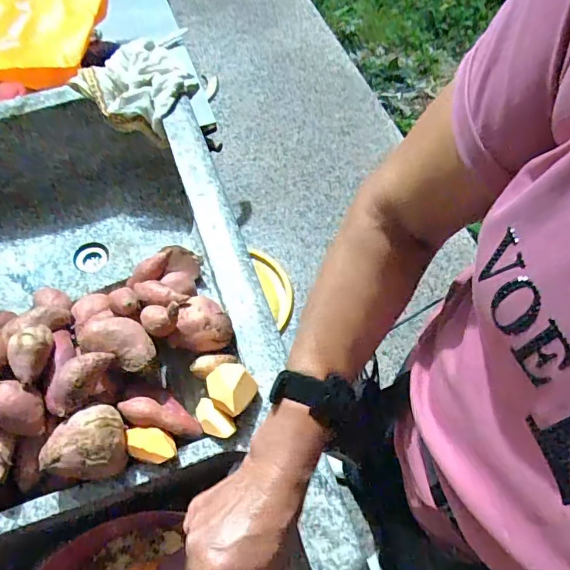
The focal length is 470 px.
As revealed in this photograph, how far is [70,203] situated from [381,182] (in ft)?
2.605

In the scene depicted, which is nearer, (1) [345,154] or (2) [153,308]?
(2) [153,308]

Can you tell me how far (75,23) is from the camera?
1063 mm

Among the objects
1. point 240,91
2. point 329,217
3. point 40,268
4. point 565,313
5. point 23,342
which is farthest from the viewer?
point 240,91

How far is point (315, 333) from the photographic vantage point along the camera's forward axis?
35.9 centimetres

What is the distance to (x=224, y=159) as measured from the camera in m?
1.778

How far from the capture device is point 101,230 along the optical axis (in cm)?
95.5

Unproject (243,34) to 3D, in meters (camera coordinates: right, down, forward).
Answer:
(-0.179, -1.059, 2.021)

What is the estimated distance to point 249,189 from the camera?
173.3 cm

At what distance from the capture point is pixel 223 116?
6.109ft

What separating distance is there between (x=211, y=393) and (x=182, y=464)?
89mm

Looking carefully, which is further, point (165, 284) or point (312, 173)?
point (312, 173)

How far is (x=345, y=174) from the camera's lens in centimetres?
174.0

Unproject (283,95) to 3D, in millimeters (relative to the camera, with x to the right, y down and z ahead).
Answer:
(-7, -753, 1891)

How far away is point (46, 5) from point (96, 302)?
842 mm

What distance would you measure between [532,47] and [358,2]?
2.562 m

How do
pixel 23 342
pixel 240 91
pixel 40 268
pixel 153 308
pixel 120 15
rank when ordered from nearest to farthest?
pixel 23 342
pixel 153 308
pixel 40 268
pixel 120 15
pixel 240 91

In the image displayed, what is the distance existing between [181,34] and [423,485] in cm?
119.6

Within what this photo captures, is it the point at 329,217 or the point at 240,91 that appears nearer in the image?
the point at 329,217

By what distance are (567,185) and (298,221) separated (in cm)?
146.1

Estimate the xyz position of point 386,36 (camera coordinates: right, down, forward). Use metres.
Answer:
(0.514, -1.260, 2.436)

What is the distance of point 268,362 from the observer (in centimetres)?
59.6

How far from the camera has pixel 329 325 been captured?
356 millimetres
